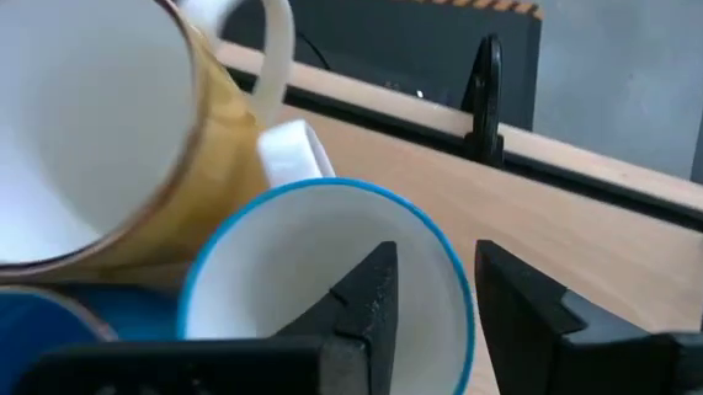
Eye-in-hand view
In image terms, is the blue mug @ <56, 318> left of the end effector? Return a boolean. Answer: true
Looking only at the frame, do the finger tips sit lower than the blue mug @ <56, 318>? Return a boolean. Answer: false
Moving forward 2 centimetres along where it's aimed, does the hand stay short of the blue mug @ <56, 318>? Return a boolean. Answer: false
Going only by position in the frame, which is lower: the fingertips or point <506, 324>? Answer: point <506, 324>
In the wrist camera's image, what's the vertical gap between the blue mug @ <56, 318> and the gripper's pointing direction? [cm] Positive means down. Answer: 2.7
